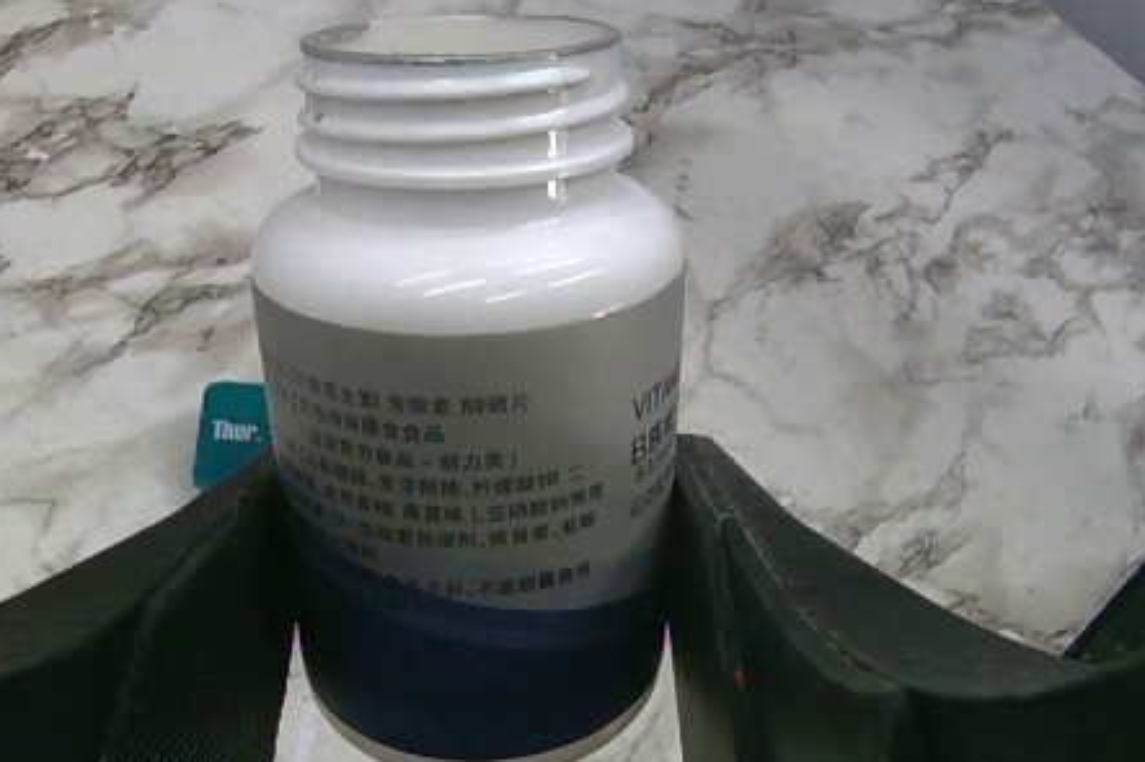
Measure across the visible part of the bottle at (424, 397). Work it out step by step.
Actual size ≈ 4.7 cm
Opposite edges: (270, 397), (675, 397)
Apparent size = 675 - 270 = 405 px
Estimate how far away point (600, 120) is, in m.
0.109
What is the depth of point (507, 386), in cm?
10.3
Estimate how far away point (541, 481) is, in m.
0.109
